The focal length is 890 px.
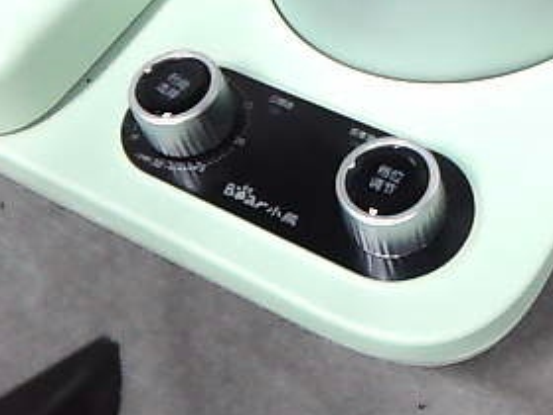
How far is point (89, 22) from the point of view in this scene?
1.099ft

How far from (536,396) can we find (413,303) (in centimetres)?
6.7

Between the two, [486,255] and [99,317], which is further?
[99,317]

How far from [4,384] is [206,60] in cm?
14.4

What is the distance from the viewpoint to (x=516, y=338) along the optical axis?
311mm

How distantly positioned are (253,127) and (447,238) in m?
0.082

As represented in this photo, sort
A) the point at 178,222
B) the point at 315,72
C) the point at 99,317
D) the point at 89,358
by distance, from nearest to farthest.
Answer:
the point at 89,358
the point at 178,222
the point at 315,72
the point at 99,317

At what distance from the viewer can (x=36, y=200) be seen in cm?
39.1

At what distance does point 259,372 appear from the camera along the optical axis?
32.8 cm

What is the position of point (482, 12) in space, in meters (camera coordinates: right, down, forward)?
(0.066, -0.062, 0.277)

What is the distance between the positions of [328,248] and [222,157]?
0.177ft

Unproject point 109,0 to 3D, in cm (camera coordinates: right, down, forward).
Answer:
(-6.2, -7.8, 33.9)

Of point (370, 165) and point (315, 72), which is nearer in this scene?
point (370, 165)

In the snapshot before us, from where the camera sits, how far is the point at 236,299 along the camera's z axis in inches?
13.59

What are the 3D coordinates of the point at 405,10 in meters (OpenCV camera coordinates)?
(0.041, -0.063, 0.280)

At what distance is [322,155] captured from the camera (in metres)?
0.301

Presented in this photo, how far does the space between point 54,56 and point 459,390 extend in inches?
7.31

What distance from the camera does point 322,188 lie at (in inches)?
11.56

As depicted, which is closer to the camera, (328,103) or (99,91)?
(328,103)

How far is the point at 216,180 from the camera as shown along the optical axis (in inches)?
12.03

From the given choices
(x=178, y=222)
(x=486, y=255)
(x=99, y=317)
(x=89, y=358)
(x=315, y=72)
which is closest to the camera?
(x=89, y=358)

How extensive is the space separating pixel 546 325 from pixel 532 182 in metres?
0.060

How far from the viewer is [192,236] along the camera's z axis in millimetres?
299
